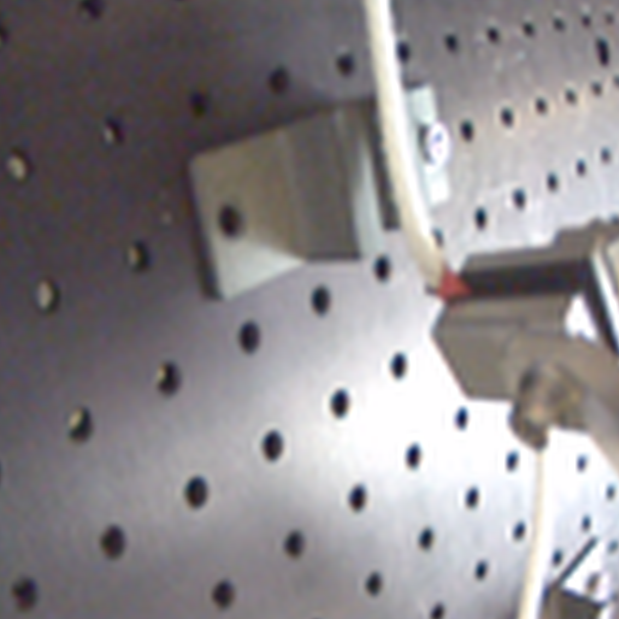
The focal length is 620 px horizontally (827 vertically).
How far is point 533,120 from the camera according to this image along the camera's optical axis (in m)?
0.238

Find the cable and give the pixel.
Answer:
(392, 103)

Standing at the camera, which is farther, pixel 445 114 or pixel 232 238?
pixel 445 114

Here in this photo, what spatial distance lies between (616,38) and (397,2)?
154 mm

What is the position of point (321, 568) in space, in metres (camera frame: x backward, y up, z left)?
(-0.186, -0.061, -0.003)

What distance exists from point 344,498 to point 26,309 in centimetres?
10.5

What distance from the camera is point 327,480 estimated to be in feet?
0.612

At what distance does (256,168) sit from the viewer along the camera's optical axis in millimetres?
166

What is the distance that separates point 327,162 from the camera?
0.156m

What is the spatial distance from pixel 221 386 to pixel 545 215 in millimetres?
152

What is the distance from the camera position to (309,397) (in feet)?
0.597

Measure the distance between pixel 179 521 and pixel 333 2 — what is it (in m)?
0.123

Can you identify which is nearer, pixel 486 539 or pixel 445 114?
pixel 445 114

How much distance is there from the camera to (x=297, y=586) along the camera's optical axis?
7.15 inches

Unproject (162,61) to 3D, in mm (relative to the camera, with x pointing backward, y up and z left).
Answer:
(-153, 48, 38)

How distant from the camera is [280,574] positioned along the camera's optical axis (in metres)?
0.178

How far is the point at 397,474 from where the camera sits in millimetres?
202

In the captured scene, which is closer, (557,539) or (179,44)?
(179,44)
